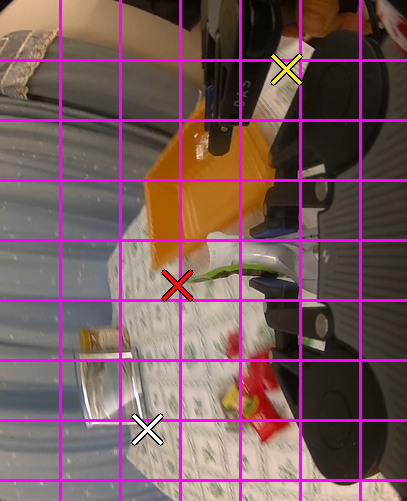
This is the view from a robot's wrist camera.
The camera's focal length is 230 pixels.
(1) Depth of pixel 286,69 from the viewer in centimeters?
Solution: 25.8
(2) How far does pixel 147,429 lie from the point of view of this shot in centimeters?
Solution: 49.6
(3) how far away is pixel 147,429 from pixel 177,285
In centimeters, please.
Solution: 42.5
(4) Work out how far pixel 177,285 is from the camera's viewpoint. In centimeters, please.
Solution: 44.3
